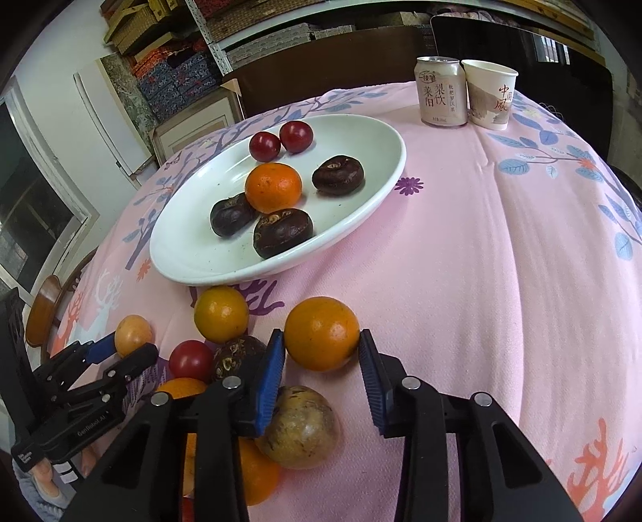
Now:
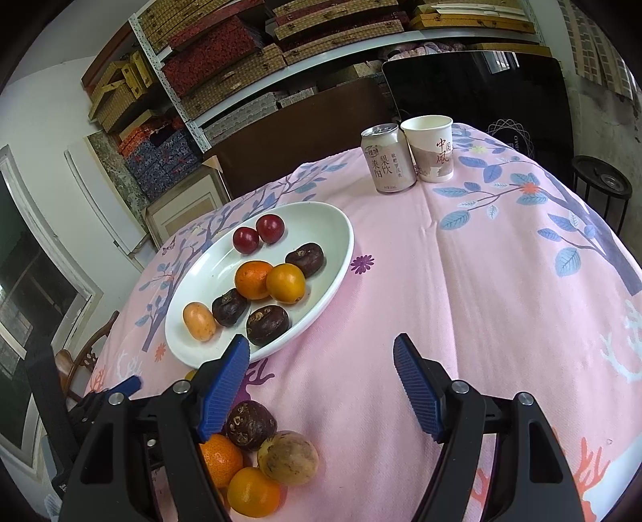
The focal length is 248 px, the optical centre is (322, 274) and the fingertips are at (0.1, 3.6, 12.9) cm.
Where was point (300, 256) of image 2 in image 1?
[331, 168]
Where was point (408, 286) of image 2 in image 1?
[465, 218]
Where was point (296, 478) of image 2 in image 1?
[308, 461]
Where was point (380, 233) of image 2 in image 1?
[428, 159]
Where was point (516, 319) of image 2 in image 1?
[583, 285]
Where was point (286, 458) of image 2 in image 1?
[299, 431]
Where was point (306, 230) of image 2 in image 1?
[340, 143]
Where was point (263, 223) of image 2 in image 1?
[289, 128]
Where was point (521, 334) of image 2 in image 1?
[588, 304]
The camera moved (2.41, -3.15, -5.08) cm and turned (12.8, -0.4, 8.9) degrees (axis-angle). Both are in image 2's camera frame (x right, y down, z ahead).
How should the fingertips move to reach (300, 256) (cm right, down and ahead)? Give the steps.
Same point in image 1: (331, 168)
Lens distortion: too large to triangulate
Depth ≈ 25.9 cm
Right of the camera = (x − centre x) × depth ÷ focal length = (300 − 322) × 25.9 ÷ 248 = -2.3 cm
Down from the camera = (y − centre y) × depth ÷ focal length = (256 − 274) × 25.9 ÷ 248 = -1.9 cm
From the fingertips = (right, down, depth) − fingertips = (-2.3, -1.9, 25.9) − (0.1, 3.6, 12.9) = (-2.4, -5.5, 13.0) cm
If I closed now, would that point be between the fingertips? no
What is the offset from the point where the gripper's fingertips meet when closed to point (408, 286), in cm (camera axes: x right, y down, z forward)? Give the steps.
Same point in image 1: (465, 218)
Lens distortion: too large to triangulate
Depth ≈ 21.1 cm
Right of the camera ≈ 7.6 cm
Down from the camera ≈ 1.1 cm
From the fingertips = (right, down, depth) − fingertips = (7.6, 1.1, 21.1) − (0.1, 3.6, 12.9) = (7.5, -2.5, 8.2) cm
If I closed now, would that point be between the fingertips? no
